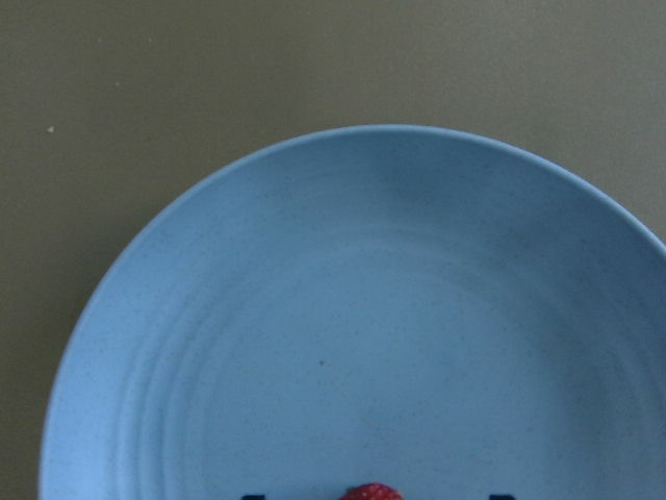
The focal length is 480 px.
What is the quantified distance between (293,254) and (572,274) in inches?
4.06

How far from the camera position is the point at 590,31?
0.658 ft

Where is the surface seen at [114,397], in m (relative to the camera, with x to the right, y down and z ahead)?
(-0.079, 0.054, 0.173)

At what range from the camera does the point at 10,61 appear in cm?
23.3

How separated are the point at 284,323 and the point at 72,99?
0.148 m

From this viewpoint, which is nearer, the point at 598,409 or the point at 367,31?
the point at 598,409

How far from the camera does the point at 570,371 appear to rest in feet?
0.576

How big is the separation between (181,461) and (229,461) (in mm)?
18

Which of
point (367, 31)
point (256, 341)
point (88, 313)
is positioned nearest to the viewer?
point (88, 313)

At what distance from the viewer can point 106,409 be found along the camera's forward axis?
0.562ft

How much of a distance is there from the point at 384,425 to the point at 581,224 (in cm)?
10.2

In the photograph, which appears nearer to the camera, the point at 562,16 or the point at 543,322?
the point at 543,322

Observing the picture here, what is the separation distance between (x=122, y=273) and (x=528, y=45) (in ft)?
0.609

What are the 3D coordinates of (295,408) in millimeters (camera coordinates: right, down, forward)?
(-15, 62, 185)

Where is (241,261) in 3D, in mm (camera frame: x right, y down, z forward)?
(-35, 5, 184)

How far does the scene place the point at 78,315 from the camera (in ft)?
0.685

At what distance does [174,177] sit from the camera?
8.39 inches

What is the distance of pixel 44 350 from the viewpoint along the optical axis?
0.208 metres

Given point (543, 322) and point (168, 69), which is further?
point (168, 69)

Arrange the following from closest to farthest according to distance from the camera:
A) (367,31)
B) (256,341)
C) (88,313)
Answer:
(88,313) → (256,341) → (367,31)

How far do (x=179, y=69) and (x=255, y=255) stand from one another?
101 millimetres

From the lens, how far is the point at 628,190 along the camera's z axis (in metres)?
0.189

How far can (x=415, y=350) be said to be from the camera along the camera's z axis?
18.3 centimetres
